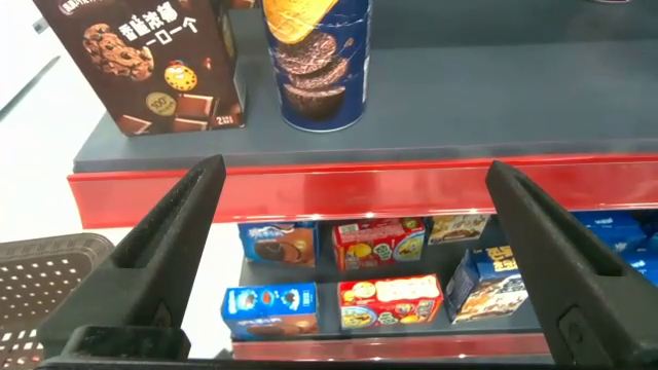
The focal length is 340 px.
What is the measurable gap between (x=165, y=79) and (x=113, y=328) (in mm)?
152

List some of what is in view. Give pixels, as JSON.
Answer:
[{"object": "mesh basket", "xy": [41, 282]}]

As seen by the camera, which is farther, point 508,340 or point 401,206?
point 508,340

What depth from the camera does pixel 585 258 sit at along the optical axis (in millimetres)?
82

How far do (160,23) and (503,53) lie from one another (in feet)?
0.80

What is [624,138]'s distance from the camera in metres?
0.20

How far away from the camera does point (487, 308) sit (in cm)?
46.0

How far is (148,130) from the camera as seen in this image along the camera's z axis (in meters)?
0.20

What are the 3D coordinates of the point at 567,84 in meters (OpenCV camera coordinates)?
(0.168, -0.072, 0.232)

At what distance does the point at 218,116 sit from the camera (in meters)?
0.20

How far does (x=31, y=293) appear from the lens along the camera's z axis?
0.24 m

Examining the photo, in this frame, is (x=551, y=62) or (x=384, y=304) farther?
(x=384, y=304)

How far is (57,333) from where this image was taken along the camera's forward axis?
0.202 feet

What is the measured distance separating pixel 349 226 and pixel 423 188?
0.30 m

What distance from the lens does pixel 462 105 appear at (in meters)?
0.22

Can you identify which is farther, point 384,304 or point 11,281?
point 384,304

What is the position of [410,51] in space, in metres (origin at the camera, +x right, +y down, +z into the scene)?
(0.067, -0.109, 0.267)

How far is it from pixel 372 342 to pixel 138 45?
1.524 feet
